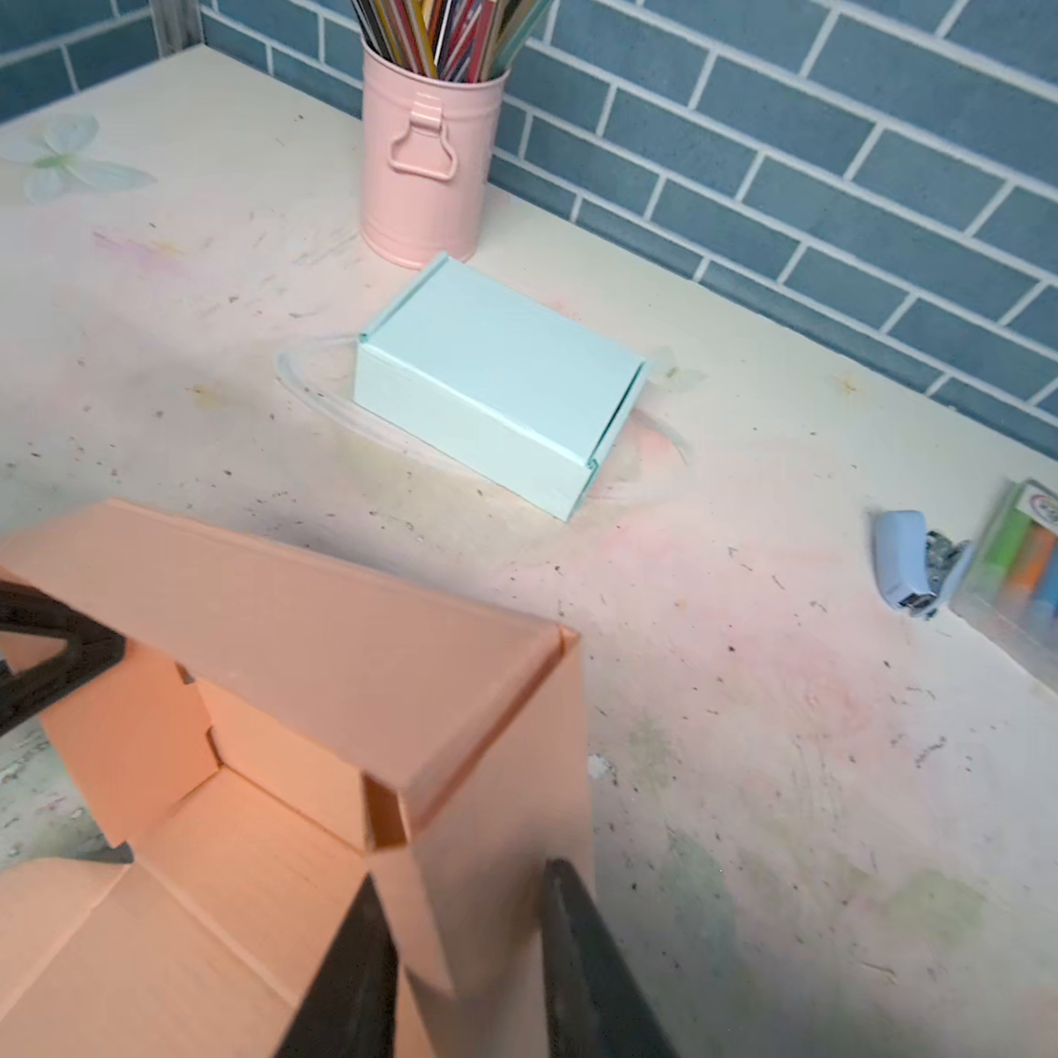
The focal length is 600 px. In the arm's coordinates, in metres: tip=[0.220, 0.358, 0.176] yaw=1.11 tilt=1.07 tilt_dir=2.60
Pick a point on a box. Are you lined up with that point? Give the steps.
Box: pixel (496, 380)
Going straight down, the gripper lands at: (455, 895)
Offset right in the image ≈ 0.044 m
Offset up in the image ≈ 0.256 m
Image right, in the arm's axes = (cos(yaw), sin(yaw)) = (cos(1.11), sin(1.11)) = (0.445, 0.896)
Image up, in the arm's axes = (-sin(yaw), cos(yaw)) = (-0.896, 0.445)
Move = offset right × image right + offset up × image up = 0.044 × (0.445, 0.896) + 0.256 × (-0.896, 0.445) = (-0.210, 0.153) m
Goal = tip + move = (0.220, 0.358) + (-0.210, 0.153) = (0.010, 0.511) m
Length of the move = √((-0.210)² + 0.153²) = 0.260 m
Lined up (within 0.02 m)? 0.260 ≥ 0.02, so no
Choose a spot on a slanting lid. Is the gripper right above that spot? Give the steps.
Slanting lid: pixel (461, 328)
Going straight down, the gripper lands at: (455, 895)
Offset right in the image ≈ 0.024 m
Offset up in the image ≈ 0.294 m
Image right, in the arm's axes = (cos(yaw), sin(yaw)) = (cos(1.11), sin(1.11)) = (0.445, 0.896)
Image up, in the arm's axes = (-sin(yaw), cos(yaw)) = (-0.896, 0.445)
Move = offset right × image right + offset up × image up = 0.024 × (0.445, 0.896) + 0.294 × (-0.896, 0.445) = (-0.253, 0.152) m
Goal = tip + move = (0.220, 0.358) + (-0.253, 0.152) = (-0.033, 0.510) m
Length of the move = √((-0.253)² + 0.152²) = 0.295 m
Lined up (within 0.02 m)? 0.295 ≥ 0.02, so no
